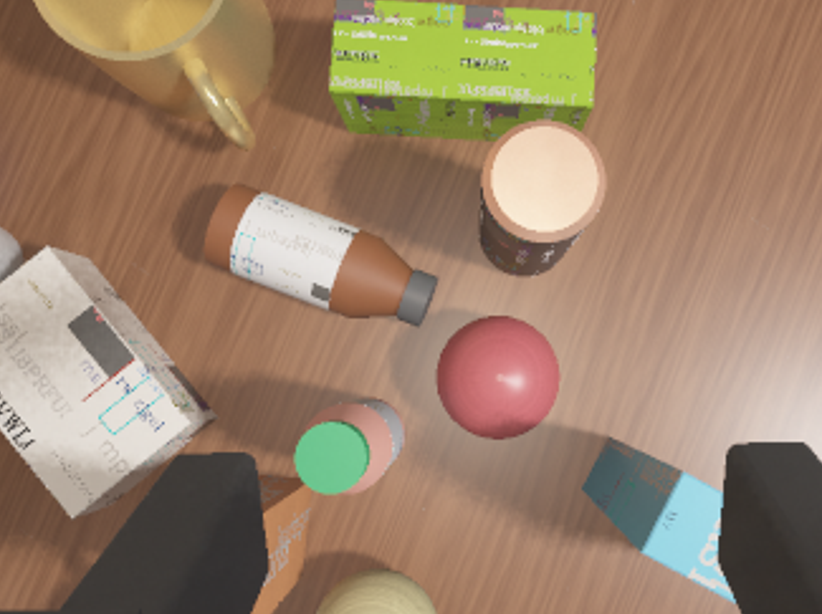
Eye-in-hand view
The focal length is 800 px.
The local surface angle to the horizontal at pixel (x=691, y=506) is 0°.
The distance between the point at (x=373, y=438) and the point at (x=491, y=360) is 75 mm.
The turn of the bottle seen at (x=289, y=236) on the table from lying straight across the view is 21°.
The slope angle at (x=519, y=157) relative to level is 0°.
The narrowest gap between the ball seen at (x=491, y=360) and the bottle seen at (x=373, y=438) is 26 mm.
